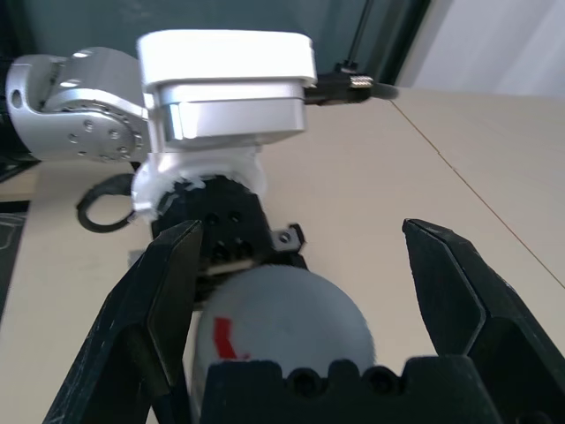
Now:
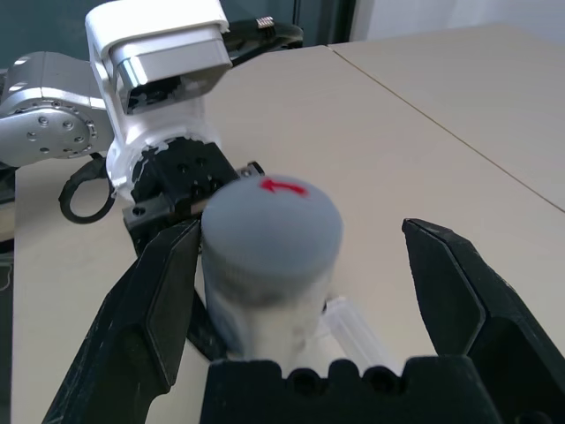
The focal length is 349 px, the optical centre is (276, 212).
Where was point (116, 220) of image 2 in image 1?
[130, 231]
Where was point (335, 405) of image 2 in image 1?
on the gripper
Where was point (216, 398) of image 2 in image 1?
on the gripper
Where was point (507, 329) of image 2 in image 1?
on the gripper
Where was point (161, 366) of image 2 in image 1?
on the gripper
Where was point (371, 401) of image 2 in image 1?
on the gripper
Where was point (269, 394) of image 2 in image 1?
on the gripper
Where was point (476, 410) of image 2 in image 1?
on the gripper
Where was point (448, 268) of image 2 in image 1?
on the gripper
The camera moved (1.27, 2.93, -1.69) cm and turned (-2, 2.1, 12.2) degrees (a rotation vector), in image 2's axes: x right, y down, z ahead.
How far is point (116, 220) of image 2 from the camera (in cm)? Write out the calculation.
Match in image 1: (130, 231)
Lens distortion: small
With the camera's turn undone = (130, 231) rotated by (2, -2.1, -12.2) degrees = (121, 251)
Parallax in y = 251 − 220 = 31 px
Pixels from centre = 251 − 212 = 39 px
Depth = (focal length × move down − pixels from centre × move ahead) ÷ parallax = (349 × 2.93 − 39 × (-1.69)) ÷ 31 = (1022.57 − (-65.91)) ÷ 31 = 1088.48 ÷ 31 = 35.1 cm
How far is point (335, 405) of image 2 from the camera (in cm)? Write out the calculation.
Match in image 1: it moves with the camera, so can't triangulate
Depth ≈ 5.5 cm
